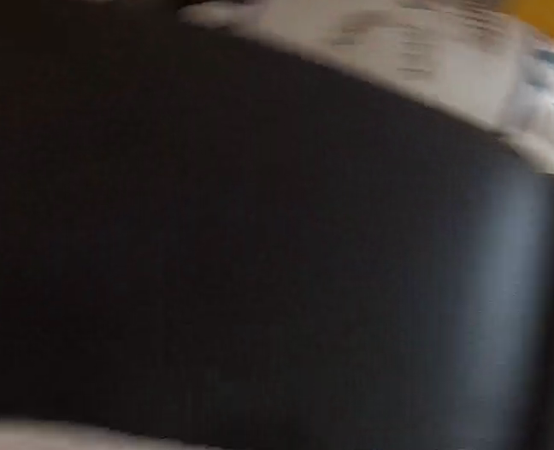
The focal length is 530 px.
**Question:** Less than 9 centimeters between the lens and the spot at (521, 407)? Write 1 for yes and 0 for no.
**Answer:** 0

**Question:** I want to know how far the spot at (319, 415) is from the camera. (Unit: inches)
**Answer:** Its depth is about 7.9 inches.

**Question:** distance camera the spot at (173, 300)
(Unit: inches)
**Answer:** Around 8.9 inches.

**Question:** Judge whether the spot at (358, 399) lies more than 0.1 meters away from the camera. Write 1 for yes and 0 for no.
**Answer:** 1

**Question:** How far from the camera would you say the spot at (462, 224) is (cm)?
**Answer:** The depth is 27.7 centimeters.

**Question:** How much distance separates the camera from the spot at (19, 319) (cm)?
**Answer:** Somewhere near 21.2 centimeters.

